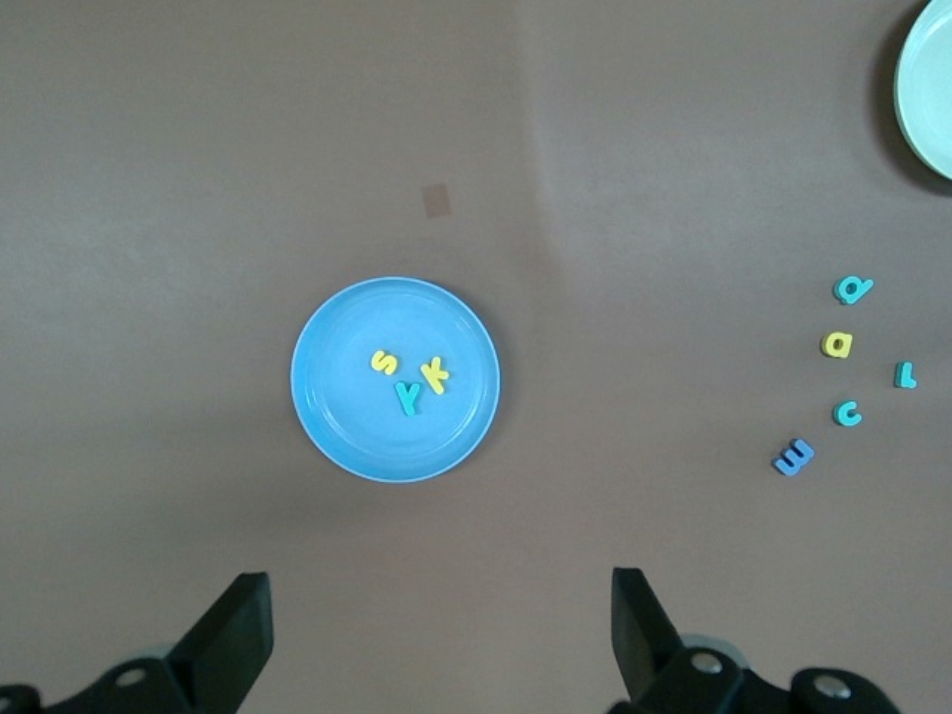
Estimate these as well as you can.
Must the end effector translate rightward to align with the blue plate at 372,409? Answer yes or no.
no

how far forward must the claw go to be level with the blue plate at 372,409
(in mm)
402

